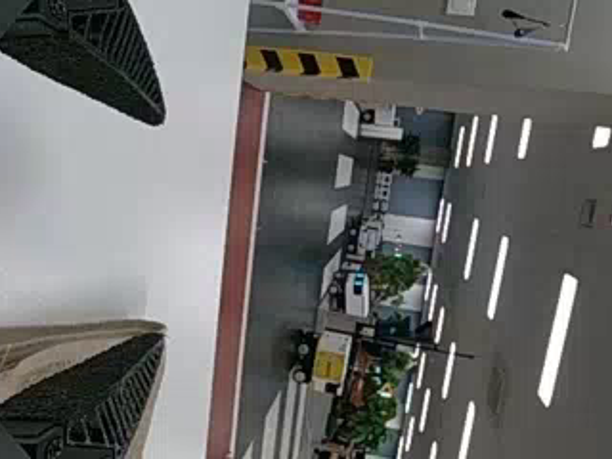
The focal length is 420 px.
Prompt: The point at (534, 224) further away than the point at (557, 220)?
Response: yes

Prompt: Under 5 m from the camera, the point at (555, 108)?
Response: yes

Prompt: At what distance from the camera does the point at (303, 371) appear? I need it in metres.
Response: 5.43

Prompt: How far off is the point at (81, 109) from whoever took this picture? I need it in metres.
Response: 0.27

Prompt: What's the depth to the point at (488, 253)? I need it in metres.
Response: 6.92

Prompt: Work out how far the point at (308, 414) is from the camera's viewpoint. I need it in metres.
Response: 6.94

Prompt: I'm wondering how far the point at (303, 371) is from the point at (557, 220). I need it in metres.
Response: 3.54

